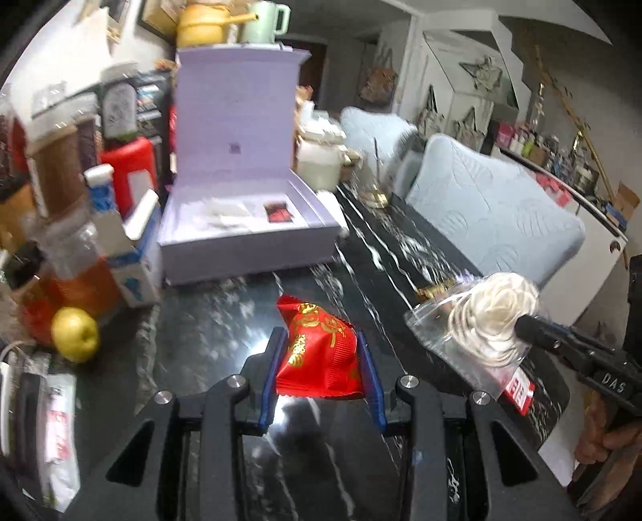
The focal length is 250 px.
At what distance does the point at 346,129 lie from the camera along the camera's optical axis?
2.861 feet

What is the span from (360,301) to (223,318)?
0.155 metres

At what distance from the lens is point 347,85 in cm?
261.8

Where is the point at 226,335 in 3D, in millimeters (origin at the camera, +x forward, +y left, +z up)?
(223, 91, -62)

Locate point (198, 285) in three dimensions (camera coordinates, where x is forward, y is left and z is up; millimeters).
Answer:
(264, 142, -17)

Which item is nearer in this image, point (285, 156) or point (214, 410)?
point (214, 410)

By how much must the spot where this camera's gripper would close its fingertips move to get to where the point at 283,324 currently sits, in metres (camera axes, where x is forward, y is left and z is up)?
(0.114, 0.037, -0.019)

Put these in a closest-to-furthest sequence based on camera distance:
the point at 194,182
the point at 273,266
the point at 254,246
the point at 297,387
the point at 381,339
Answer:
the point at 297,387 < the point at 381,339 < the point at 254,246 < the point at 273,266 < the point at 194,182

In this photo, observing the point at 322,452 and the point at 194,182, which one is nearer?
the point at 322,452

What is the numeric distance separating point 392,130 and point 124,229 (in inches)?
30.41

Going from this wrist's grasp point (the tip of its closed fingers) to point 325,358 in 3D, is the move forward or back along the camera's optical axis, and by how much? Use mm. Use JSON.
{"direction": "back", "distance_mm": 31}

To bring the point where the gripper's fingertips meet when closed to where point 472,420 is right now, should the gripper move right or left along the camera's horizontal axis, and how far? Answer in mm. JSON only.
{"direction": "right", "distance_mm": 47}

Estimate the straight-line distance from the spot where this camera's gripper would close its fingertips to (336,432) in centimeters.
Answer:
10.2

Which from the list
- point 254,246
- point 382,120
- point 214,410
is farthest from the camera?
point 382,120

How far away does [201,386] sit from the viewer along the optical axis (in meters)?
0.177

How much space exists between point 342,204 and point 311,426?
41.3 centimetres

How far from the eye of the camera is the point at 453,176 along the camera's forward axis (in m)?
0.494

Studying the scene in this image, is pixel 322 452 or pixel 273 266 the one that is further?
pixel 273 266

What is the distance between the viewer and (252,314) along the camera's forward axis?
9.72 inches

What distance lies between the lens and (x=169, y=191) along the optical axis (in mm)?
390

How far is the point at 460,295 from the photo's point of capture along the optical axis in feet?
0.525

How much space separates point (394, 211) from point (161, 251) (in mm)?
453

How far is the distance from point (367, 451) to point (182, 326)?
0.207m

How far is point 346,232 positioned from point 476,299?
26.1cm

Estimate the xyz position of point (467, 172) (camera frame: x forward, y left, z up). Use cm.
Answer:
(47.0, -34.8, 23.1)

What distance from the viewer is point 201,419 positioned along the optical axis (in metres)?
0.061

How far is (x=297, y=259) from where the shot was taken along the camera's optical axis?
12.32 inches
